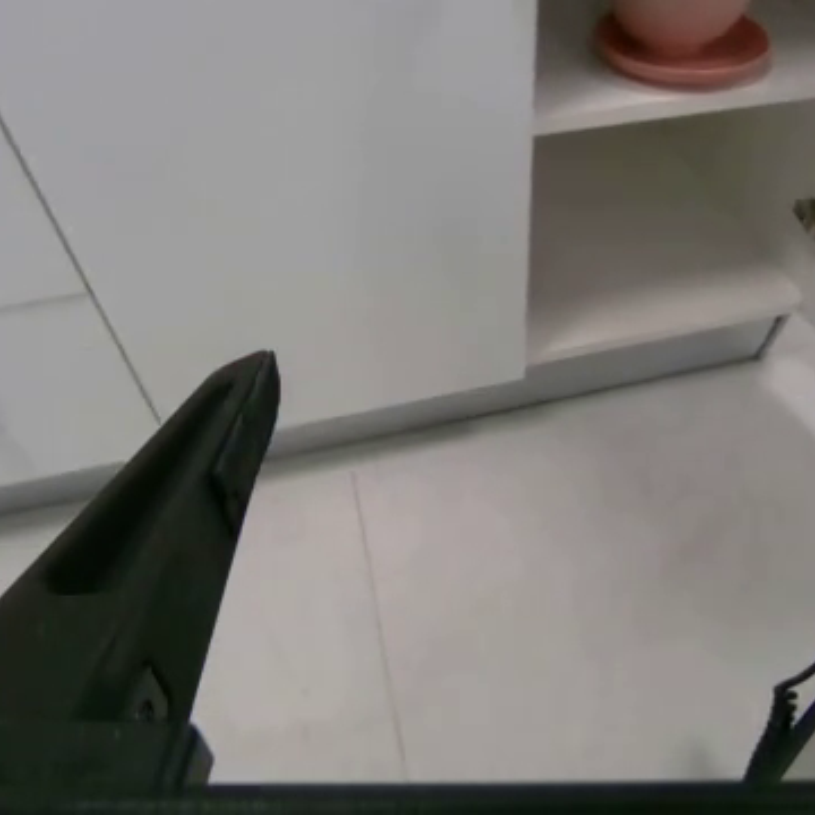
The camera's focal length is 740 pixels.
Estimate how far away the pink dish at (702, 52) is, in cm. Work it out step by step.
Physical span ≈ 16.1 cm
Edge pixels: (598, 51), (770, 54)
Apparent span = sqrt((770 - 598)^2 + (54 - 51)^2) = 172 px
Distance from the camera = focal length * physical span / apparent span = 740 * 16.1 / 172 = 69.3 cm
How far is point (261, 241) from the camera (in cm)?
62.2
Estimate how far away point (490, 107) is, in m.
0.59
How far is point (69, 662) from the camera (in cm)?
7.2
